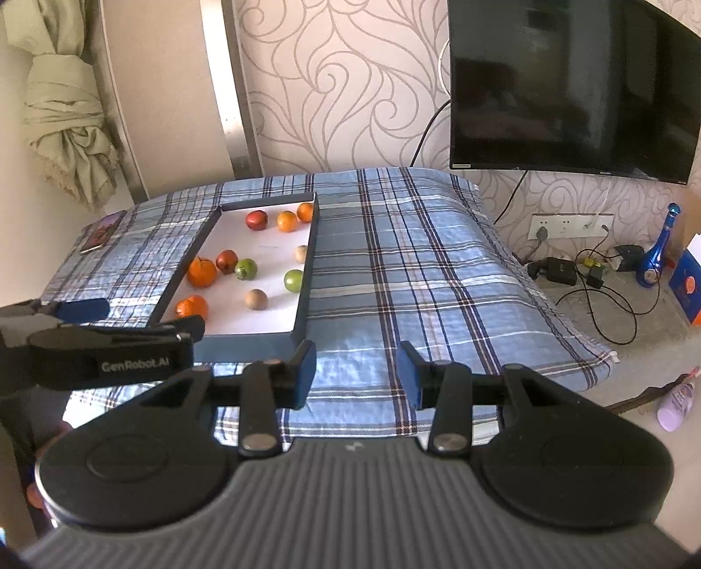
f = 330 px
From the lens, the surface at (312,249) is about 0.419 metres away.
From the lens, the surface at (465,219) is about 0.484 metres away.
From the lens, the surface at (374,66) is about 0.620 metres away.
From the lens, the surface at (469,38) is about 0.496 metres away.
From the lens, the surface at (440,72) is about 0.620 metres away.
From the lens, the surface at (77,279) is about 0.462 metres away.
